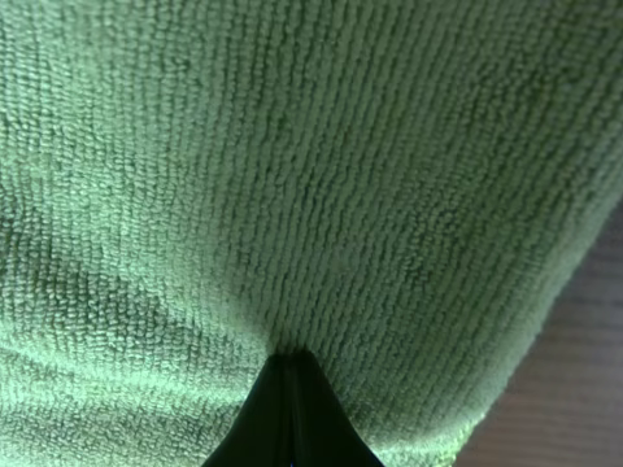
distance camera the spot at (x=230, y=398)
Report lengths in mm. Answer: The depth is 93 millimetres.
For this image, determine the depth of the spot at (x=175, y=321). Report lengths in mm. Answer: The spot at (x=175, y=321) sits about 81 millimetres away.
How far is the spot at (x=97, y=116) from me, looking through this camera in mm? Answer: The camera is 62 millimetres from the spot at (x=97, y=116).
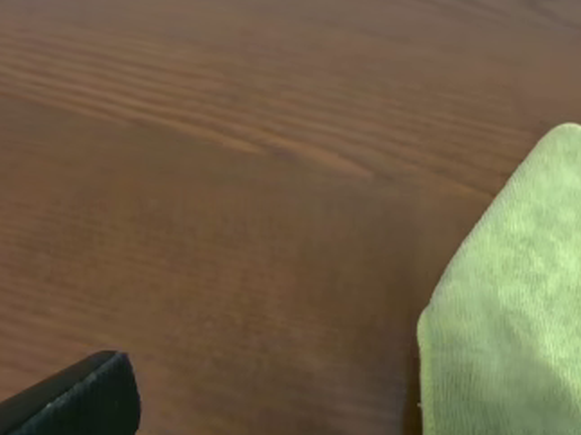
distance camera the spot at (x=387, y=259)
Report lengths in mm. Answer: The depth is 282 millimetres.
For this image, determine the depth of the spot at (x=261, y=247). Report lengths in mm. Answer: The spot at (x=261, y=247) sits about 287 millimetres away.
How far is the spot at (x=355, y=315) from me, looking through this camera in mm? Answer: The camera is 262 millimetres from the spot at (x=355, y=315).
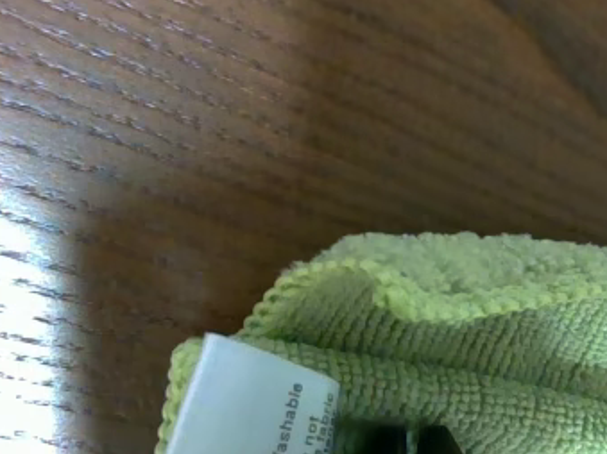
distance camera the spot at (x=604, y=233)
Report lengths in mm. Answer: The depth is 93 millimetres.
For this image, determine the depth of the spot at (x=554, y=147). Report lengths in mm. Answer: The spot at (x=554, y=147) sits about 88 millimetres away.
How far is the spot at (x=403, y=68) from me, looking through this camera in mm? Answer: The camera is 82 millimetres from the spot at (x=403, y=68).
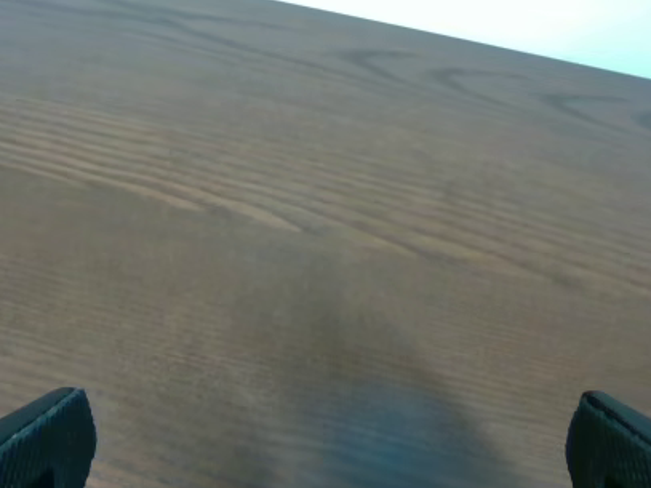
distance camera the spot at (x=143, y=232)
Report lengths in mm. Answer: The depth is 303 millimetres.
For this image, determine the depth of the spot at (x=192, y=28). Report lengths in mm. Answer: The spot at (x=192, y=28) sits about 489 millimetres away.
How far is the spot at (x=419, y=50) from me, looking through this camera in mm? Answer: The camera is 528 millimetres from the spot at (x=419, y=50).
